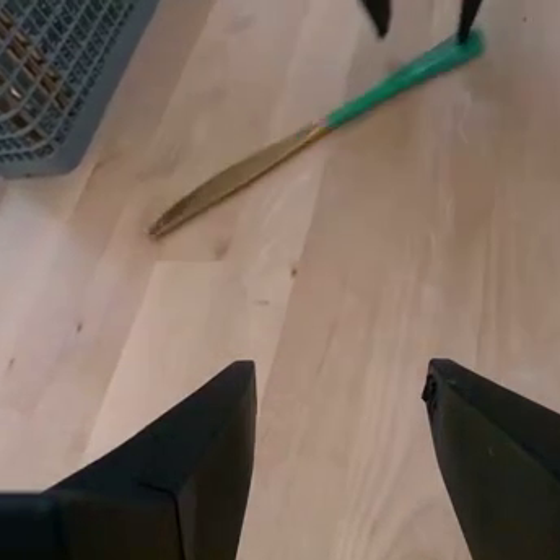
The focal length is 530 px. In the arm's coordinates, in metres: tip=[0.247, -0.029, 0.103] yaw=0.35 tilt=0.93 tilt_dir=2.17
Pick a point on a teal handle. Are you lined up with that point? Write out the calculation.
Teal handle: pixel (451, 54)
Spot straight below the gripper: (413, 495)
Gap right in the image ≈ 0.051 m
Gap up in the image ≈ 0.240 m
Image right, in the arm's axes = (cos(yaw), sin(yaw)) = (cos(0.35), sin(0.35)) = (0.939, 0.343)
Image up, in the arm's axes = (-sin(yaw), cos(yaw)) = (-0.343, 0.939)
Move = gap right × image right + gap up × image up = 0.051 × (0.939, 0.343) + 0.240 × (-0.343, 0.939) = (-0.034, 0.243) m
New position = tip + move = (0.247, -0.029) + (-0.034, 0.243) = (0.213, 0.214) m
Distance to move = √((-0.034)² + 0.243²) = 0.245 m
Lined up (within 0.02 m)? 0.245 ≥ 0.02, so no
